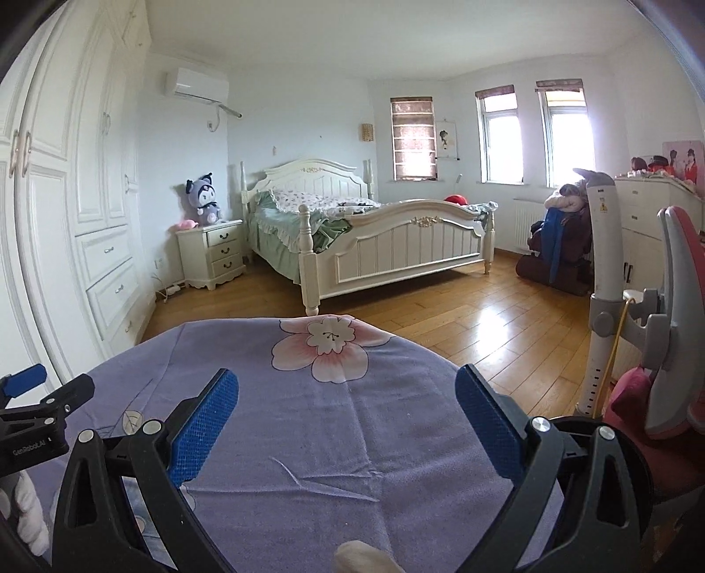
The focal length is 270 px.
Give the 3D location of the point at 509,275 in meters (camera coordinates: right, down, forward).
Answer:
(1.597, -0.188, 2.313)

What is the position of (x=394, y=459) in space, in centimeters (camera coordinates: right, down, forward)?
(3.7, 12.9, 18.0)

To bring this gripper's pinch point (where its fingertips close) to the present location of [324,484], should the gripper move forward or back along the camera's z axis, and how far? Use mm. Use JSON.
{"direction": "forward", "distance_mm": 34}

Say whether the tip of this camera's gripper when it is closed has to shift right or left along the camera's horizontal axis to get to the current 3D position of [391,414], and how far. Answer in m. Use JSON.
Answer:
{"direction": "right", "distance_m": 0.040}

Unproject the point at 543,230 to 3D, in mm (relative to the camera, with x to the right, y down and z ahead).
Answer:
(1747, -567, 1900)

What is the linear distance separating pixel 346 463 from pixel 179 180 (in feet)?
9.675

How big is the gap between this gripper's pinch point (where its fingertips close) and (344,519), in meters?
0.113

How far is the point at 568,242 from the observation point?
1.731m

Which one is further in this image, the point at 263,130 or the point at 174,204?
the point at 263,130

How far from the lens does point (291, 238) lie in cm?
161.6

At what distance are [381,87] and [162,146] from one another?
3258 mm

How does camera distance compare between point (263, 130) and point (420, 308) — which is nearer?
point (420, 308)

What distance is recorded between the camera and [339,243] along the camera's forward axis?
1579 mm

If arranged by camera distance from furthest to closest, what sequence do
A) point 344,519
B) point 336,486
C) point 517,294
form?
point 517,294
point 336,486
point 344,519

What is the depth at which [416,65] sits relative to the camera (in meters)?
2.618

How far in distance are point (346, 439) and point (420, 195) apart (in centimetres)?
402.3

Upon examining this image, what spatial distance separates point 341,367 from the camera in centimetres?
30.2

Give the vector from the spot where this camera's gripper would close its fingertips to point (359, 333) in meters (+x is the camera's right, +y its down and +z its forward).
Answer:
(0.016, 0.015, 0.225)

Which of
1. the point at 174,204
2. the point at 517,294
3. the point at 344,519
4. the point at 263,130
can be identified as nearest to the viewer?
the point at 344,519

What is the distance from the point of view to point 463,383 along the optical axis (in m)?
0.099

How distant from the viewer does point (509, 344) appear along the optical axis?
124.7cm

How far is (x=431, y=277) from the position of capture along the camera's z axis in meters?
2.341

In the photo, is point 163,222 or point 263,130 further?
point 263,130

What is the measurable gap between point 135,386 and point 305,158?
3.580 m

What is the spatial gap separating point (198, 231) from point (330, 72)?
9.580ft

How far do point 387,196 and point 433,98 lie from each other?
1776mm

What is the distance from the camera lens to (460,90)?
283.3 cm
